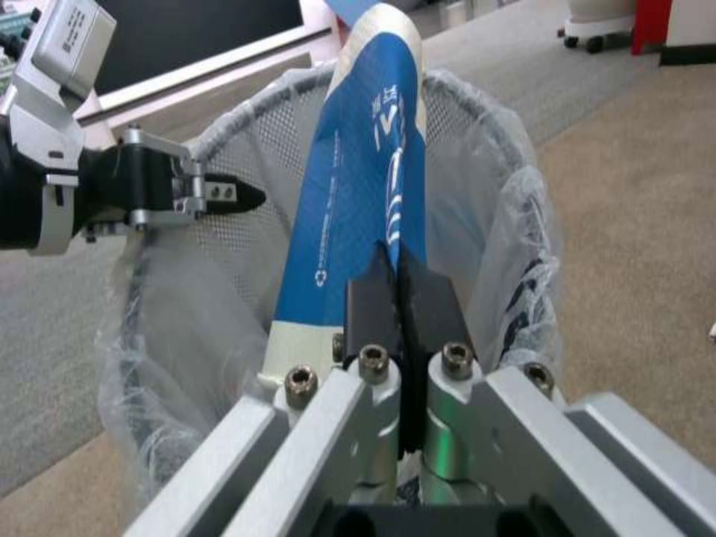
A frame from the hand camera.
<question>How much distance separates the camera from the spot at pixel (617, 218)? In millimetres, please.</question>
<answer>approximately 761 millimetres</answer>
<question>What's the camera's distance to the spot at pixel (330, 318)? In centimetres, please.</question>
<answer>approximately 15.2 centimetres</answer>
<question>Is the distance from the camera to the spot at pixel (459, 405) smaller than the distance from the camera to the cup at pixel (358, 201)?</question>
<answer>yep</answer>
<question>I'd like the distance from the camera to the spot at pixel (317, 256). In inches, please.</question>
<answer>approximately 6.3 inches</answer>
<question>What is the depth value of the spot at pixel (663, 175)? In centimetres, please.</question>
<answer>approximately 83.8 centimetres</answer>
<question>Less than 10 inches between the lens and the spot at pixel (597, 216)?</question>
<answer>nope</answer>
